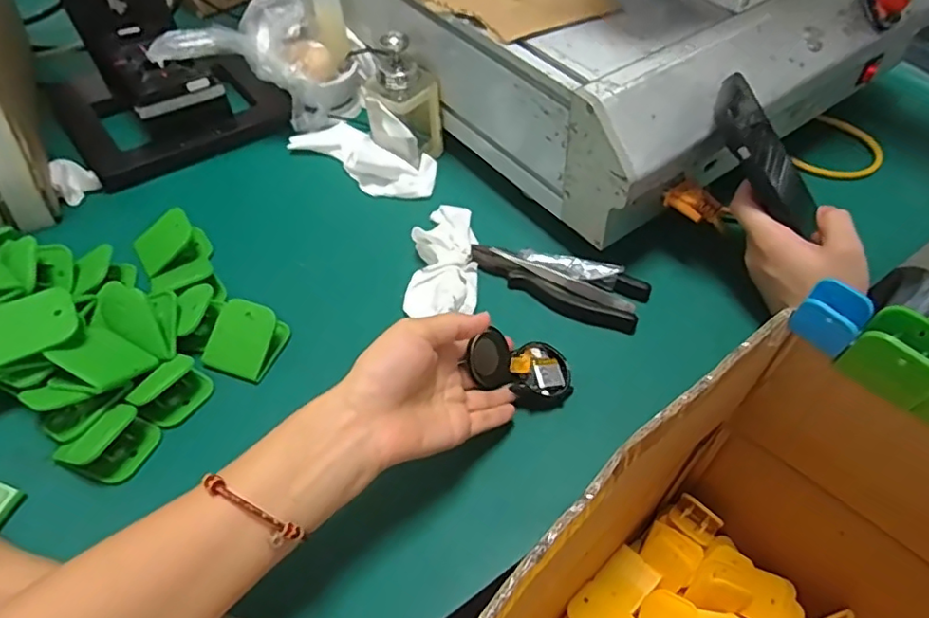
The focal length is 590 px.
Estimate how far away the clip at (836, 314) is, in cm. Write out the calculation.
Opposite edges: (852, 288), (811, 344)
Actual span: about 4.1 cm
Span in the image = sqrt((852 - 811)^2 + (344 - 288)^2) = 69 px
Depth = focal length * actual span / span in the image = 590 * 4.1 / 69 = 35.1 cm
